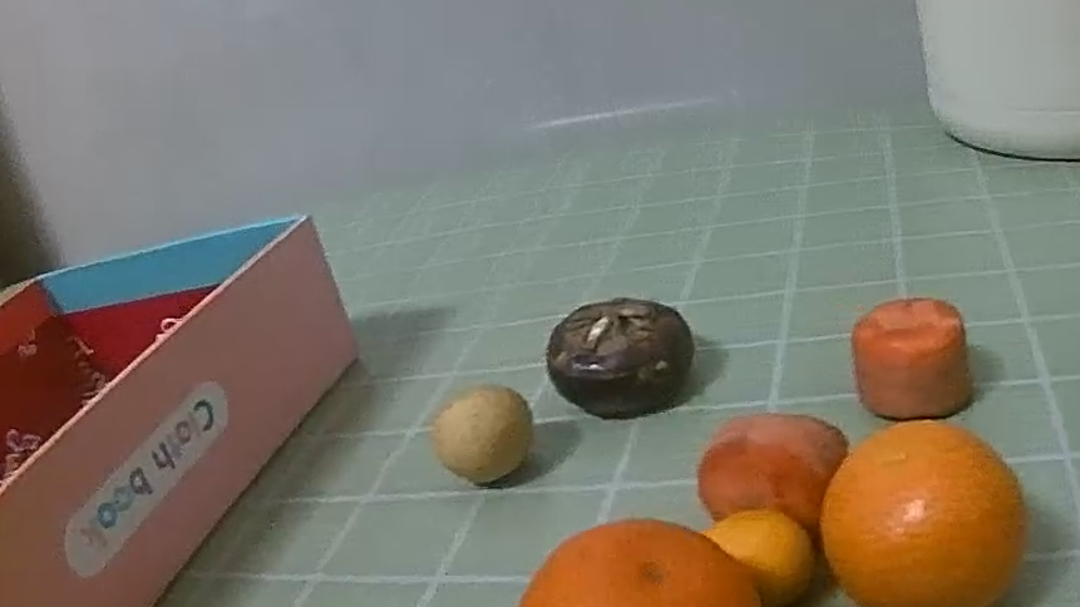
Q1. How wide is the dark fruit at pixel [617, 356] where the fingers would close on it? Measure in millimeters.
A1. 40 mm

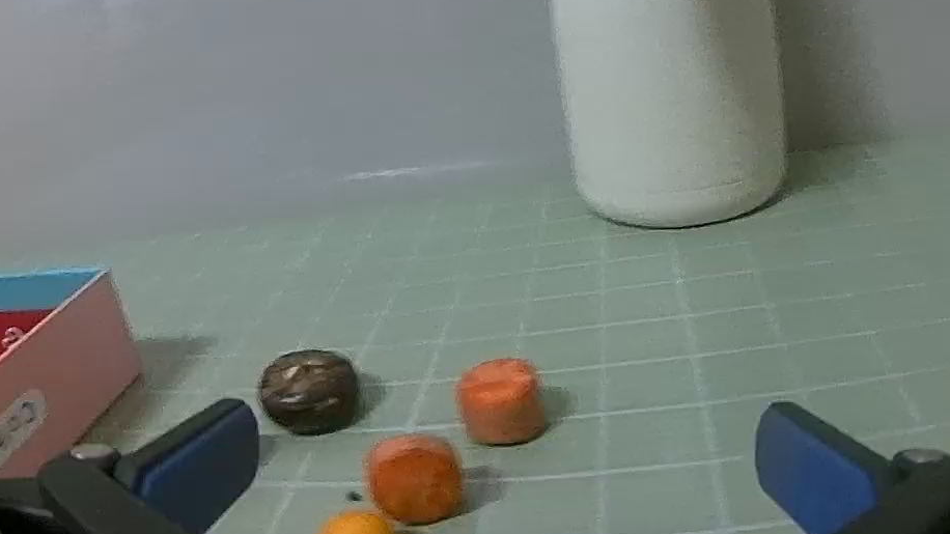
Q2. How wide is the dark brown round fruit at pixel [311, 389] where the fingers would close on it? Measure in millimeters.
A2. 40 mm

